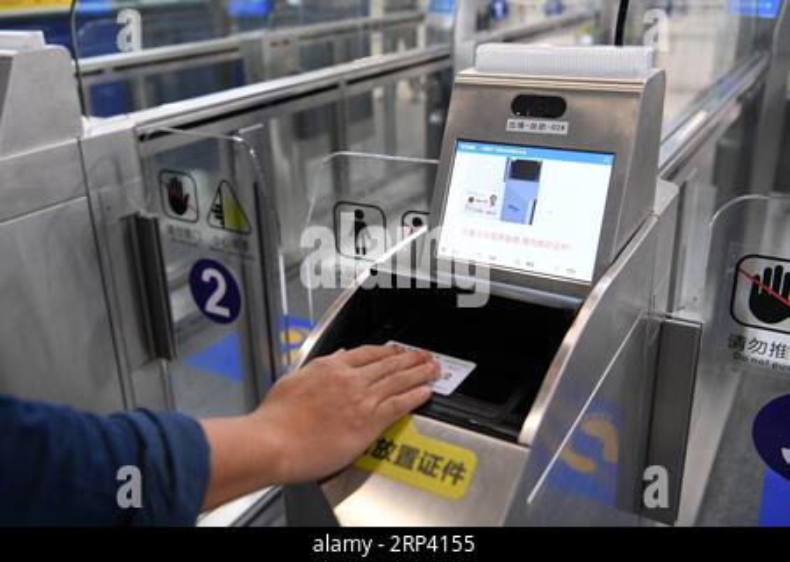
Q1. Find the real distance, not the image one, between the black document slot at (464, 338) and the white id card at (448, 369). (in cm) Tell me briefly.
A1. Around 7.3 centimeters.

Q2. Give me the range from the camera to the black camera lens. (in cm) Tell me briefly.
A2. Its depth is about 105.4 centimeters.

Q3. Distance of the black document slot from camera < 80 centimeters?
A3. No

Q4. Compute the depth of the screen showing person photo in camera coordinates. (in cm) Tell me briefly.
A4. Close to 105.9 centimeters.

